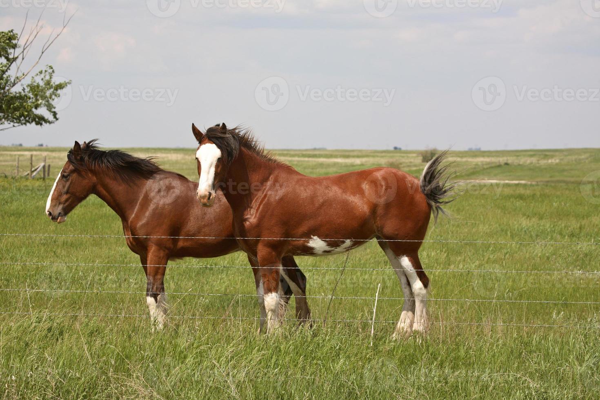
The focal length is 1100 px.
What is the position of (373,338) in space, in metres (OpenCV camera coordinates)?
(0.72, 1.35, 10.70)

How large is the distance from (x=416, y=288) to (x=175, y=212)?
3034 millimetres

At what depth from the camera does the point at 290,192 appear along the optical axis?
38.8 ft

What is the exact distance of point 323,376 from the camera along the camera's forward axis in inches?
345

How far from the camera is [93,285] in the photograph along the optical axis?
16109 mm

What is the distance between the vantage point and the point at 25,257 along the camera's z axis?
19000 mm

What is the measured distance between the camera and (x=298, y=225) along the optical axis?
38.5ft

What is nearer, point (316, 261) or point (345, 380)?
point (345, 380)

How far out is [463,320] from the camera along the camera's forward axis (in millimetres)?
12859

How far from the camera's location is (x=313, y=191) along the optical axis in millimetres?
11883

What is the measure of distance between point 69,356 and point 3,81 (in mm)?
39565

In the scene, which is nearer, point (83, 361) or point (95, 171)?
point (83, 361)

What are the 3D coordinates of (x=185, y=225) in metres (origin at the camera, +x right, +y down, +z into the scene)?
(-1.35, 0.30, 13.07)

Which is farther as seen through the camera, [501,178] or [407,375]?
[501,178]

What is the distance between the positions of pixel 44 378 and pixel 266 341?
2333 millimetres

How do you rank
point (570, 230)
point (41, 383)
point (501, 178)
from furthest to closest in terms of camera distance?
point (501, 178) > point (570, 230) > point (41, 383)

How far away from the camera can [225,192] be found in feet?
38.3

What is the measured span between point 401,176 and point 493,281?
5.68 metres

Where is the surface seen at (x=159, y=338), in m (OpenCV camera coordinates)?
(-1.27, 1.26, 9.99)

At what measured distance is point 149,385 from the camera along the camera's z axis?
8422 millimetres

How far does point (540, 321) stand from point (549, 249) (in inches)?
341

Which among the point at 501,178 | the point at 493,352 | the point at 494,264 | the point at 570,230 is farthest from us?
the point at 501,178

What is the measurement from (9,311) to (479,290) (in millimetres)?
6998
